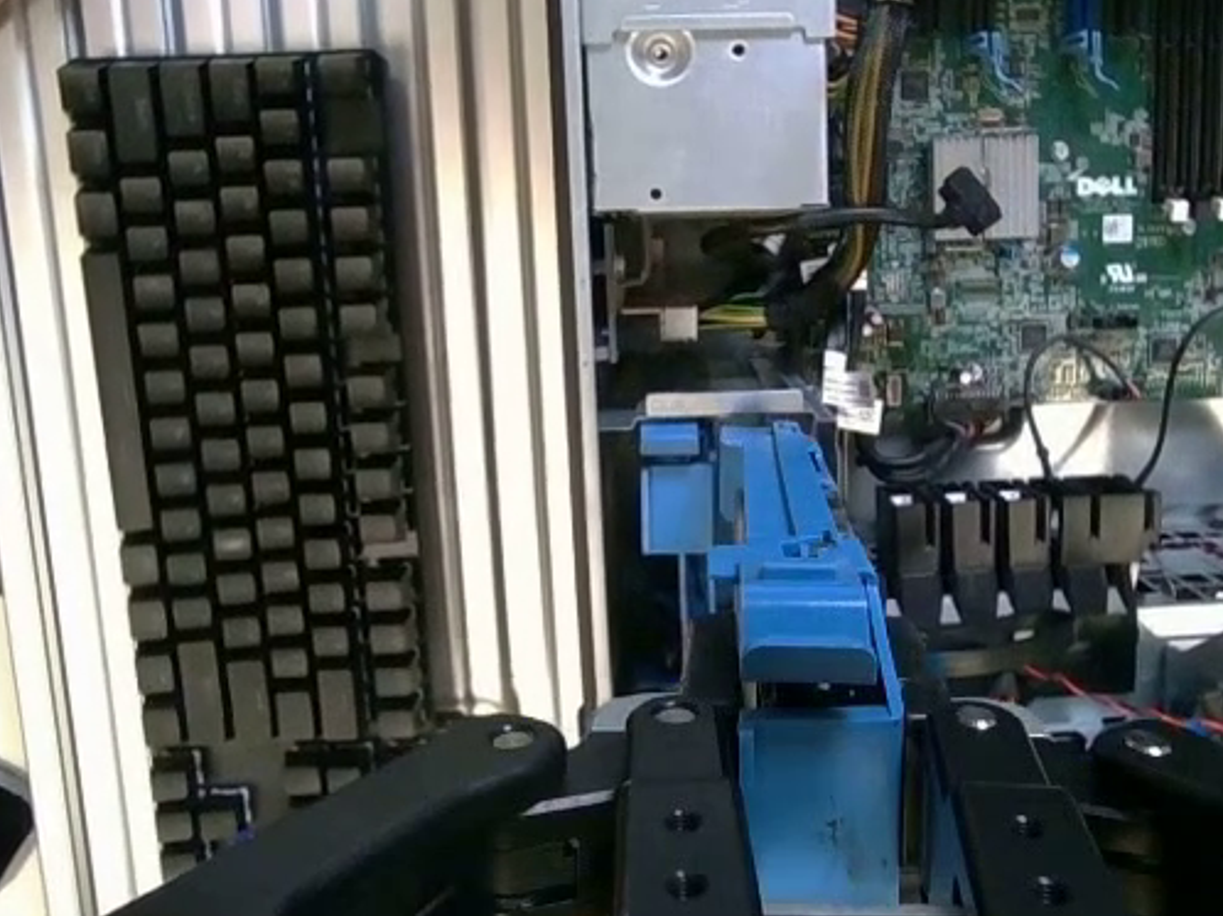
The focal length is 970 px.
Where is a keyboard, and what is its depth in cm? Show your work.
Location: (229, 205)
Edges: (110, 468), (409, 448)
Size in pixels = sqrt((409 - 110)^2 + (468 - 448)^2) = 300 px
Actual size ≈ 11.9 cm
Distance from the camera = focal length * actual size / size in pixels = 970 * 11.9 / 300 = 38.5 cm
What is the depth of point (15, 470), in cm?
41.9
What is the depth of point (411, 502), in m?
0.414
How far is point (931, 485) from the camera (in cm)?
37.4
